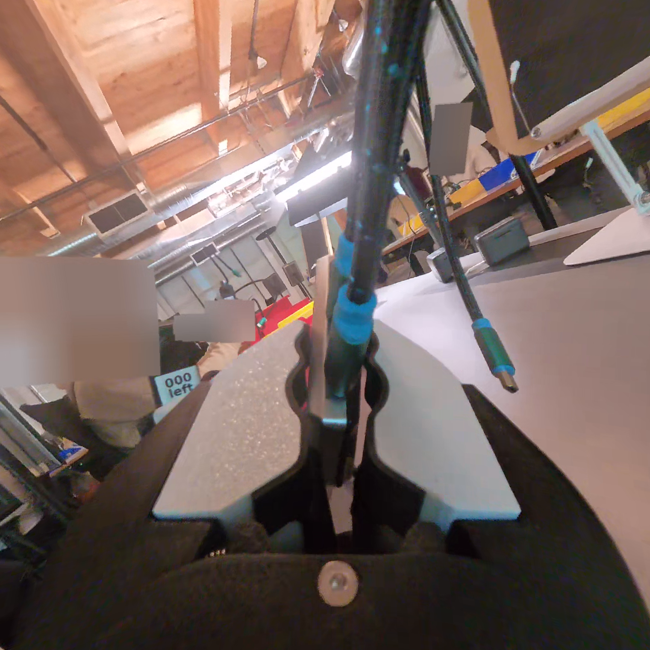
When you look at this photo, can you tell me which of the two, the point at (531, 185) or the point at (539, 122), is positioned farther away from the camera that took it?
the point at (531, 185)
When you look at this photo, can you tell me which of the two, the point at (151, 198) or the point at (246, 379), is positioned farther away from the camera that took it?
the point at (151, 198)
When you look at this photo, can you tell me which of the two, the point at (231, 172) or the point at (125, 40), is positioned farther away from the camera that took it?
the point at (231, 172)
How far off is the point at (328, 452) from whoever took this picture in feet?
0.3 feet
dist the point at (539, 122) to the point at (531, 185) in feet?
4.1 feet
